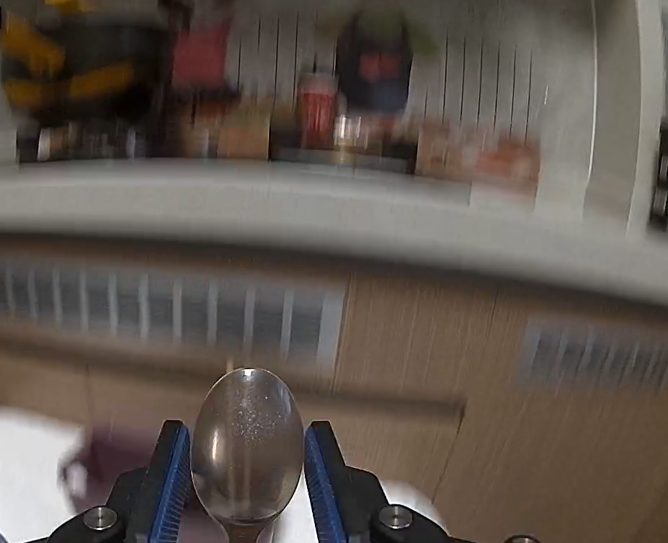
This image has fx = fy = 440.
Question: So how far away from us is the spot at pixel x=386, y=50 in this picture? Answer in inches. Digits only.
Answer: 34.0

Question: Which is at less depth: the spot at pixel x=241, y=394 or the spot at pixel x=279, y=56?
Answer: spot at pixel x=241, y=394

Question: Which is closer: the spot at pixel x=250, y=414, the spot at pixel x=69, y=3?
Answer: spot at pixel x=250, y=414

